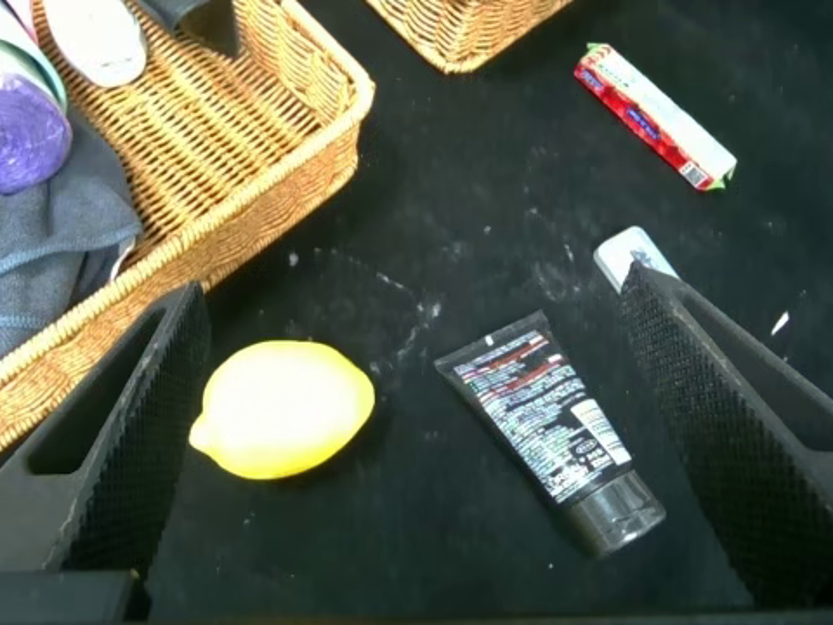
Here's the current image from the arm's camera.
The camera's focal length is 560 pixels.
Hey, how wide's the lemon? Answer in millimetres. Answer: Around 68 mm across.
